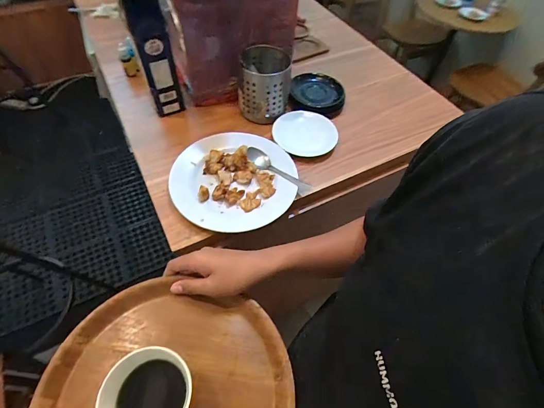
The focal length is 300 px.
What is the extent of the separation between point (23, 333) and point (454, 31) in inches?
99.99

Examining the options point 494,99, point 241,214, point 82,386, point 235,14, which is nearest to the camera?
point 82,386

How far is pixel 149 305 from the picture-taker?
42.3cm

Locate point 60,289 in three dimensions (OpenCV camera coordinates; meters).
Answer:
(-1.018, 0.413, 1.441)

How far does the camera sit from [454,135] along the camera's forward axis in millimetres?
253

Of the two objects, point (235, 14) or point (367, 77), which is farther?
point (367, 77)

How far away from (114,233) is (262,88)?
129.6 cm

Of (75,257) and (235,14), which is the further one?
(75,257)

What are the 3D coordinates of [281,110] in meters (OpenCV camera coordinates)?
(0.022, -0.217, 0.694)

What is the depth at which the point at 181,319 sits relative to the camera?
0.416m

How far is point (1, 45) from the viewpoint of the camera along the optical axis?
1941mm

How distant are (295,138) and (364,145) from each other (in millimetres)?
159

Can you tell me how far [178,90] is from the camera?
698mm

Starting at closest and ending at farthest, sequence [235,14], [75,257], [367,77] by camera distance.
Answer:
[235,14] < [367,77] < [75,257]

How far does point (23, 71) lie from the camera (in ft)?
6.717

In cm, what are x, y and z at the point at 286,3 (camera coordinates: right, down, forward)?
(2.9, -40.6, 60.7)

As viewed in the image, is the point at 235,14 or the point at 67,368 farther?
the point at 235,14

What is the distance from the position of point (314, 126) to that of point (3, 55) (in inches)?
90.75

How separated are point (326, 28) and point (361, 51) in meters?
0.135

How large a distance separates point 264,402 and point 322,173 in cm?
42.7

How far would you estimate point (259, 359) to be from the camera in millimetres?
400

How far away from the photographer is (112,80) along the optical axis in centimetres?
78.3

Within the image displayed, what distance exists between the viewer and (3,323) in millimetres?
1349
